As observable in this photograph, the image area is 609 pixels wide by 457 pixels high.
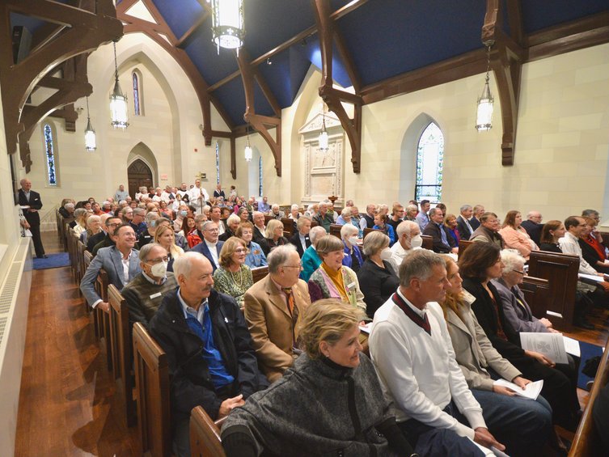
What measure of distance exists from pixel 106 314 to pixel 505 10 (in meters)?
7.42

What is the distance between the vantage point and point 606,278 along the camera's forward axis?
4.01m

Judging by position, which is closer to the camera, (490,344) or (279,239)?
(490,344)

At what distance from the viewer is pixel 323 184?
35.5ft

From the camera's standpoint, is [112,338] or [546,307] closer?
[112,338]

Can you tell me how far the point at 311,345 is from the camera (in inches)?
48.1

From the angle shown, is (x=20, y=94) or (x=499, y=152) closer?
(x=20, y=94)

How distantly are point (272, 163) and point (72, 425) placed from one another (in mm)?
11314

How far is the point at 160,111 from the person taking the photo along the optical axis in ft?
43.3

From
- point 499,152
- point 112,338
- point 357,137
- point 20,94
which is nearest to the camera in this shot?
point 112,338

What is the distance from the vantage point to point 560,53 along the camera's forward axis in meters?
5.82

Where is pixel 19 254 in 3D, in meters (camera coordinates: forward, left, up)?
(4.09, 3.61, -0.33)

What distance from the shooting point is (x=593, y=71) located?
218 inches

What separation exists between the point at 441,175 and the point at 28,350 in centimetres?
812

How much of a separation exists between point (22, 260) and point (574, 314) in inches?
246

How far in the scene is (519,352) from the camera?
2057mm

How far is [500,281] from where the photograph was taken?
252cm

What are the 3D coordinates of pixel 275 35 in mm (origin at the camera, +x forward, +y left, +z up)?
(9106, 810, 5263)

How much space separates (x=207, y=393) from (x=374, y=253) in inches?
69.1

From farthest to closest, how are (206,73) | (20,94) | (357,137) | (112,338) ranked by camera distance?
(206,73) > (357,137) > (20,94) > (112,338)

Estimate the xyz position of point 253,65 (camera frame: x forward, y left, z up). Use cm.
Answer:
(1033, 160, 506)

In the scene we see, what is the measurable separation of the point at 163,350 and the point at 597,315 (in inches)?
189

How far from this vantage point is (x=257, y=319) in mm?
1950
